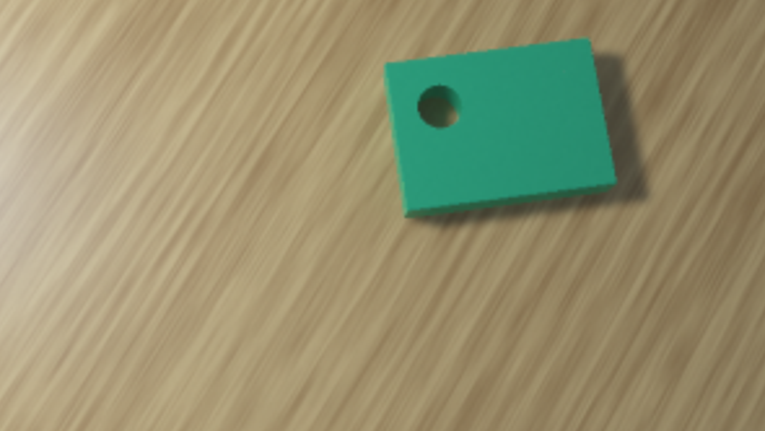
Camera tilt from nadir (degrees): 10
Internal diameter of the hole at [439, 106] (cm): 1.9
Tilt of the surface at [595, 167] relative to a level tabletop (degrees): 0
